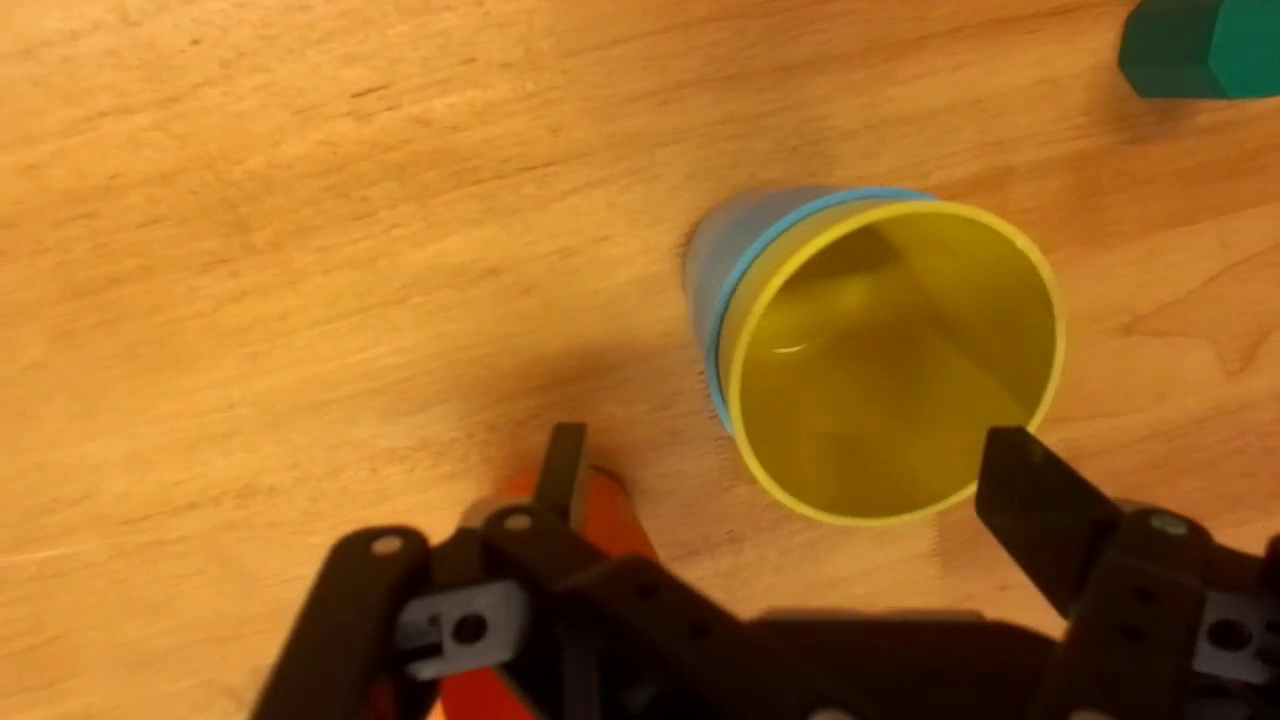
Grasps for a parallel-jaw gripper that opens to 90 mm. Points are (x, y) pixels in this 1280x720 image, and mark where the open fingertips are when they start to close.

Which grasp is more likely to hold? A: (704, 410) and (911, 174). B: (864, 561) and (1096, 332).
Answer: A

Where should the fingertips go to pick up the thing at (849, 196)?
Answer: [[706, 419], [920, 174]]

